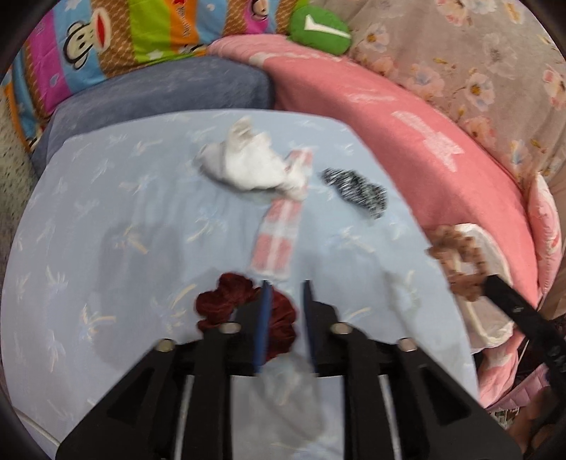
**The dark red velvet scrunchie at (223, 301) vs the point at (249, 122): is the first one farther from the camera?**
No

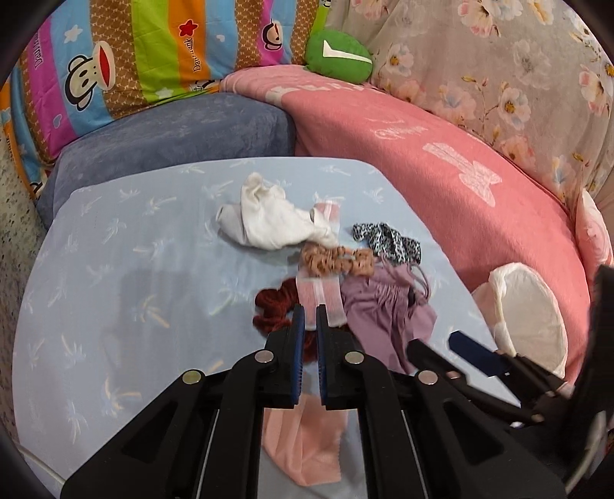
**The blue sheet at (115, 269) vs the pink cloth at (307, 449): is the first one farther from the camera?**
Yes

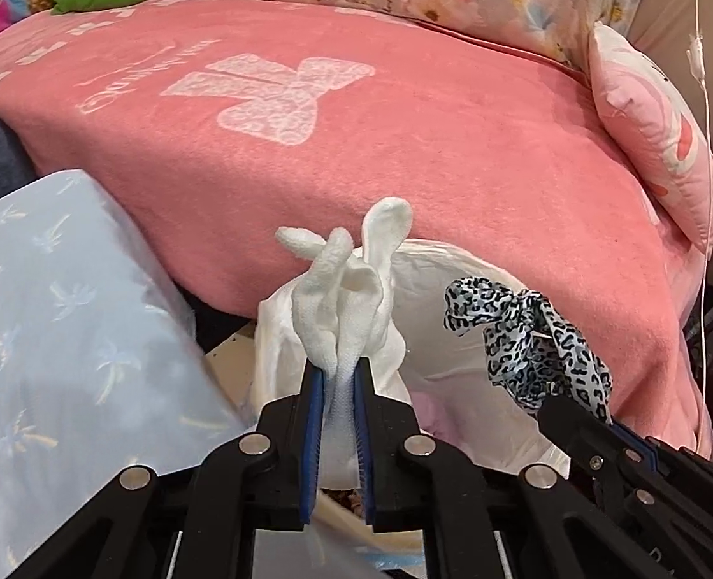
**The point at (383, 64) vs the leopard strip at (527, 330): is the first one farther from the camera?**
Yes

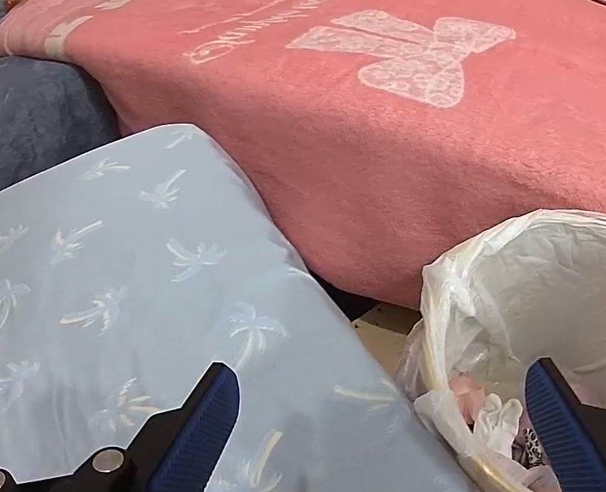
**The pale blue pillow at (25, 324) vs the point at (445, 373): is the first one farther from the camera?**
Yes

